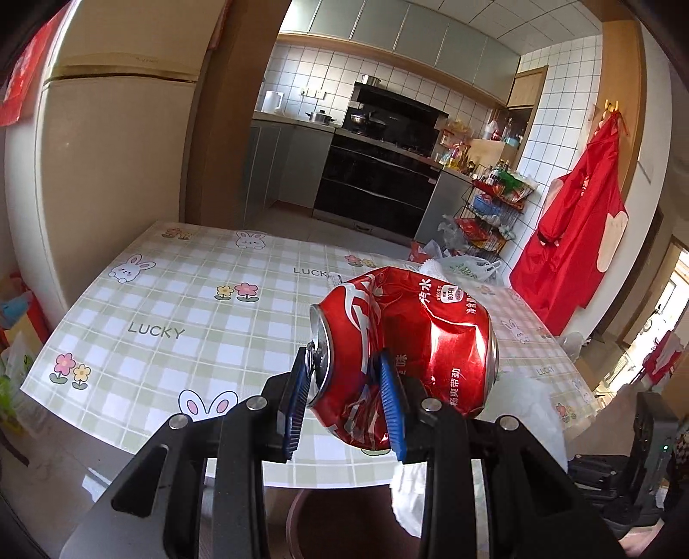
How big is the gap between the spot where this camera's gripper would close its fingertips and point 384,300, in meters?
0.035

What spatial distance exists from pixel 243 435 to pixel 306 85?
284.2cm

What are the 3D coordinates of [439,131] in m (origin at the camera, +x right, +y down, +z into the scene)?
(0.941, -1.495, 2.121)

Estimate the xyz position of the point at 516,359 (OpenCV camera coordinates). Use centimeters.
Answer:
(40.5, 17.1, 50.6)

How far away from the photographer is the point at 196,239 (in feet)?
1.783

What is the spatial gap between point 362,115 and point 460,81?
991mm

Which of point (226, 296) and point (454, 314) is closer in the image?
point (454, 314)

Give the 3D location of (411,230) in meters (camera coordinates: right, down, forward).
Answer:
(0.609, -0.486, 2.240)

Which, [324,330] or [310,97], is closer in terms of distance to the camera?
[324,330]

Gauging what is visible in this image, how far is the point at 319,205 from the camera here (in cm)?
217.9

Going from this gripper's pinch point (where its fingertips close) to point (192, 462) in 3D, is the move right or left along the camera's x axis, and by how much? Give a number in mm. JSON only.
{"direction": "left", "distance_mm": 44}

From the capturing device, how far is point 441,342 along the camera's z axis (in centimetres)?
13.2

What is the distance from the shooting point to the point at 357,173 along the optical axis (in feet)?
6.584

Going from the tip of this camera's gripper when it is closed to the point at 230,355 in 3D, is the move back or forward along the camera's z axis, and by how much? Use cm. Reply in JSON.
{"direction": "forward", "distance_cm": 20.0}

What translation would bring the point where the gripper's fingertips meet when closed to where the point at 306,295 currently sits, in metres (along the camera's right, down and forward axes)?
(-0.066, -0.017, 0.363)

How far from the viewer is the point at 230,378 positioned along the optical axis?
0.991ft

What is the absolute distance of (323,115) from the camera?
82.15 inches

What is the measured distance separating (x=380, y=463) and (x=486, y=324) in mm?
235

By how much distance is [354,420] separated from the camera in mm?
109

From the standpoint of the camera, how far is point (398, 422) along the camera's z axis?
76mm

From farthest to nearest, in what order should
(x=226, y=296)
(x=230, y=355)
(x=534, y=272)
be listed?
(x=534, y=272) > (x=226, y=296) > (x=230, y=355)

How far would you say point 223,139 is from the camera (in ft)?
2.373

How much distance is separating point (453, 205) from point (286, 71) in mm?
2086

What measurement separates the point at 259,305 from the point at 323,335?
35.0 cm

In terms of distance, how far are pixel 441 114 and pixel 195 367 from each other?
2647 mm

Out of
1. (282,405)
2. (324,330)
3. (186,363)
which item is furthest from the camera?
(186,363)

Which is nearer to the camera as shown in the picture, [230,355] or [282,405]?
[282,405]
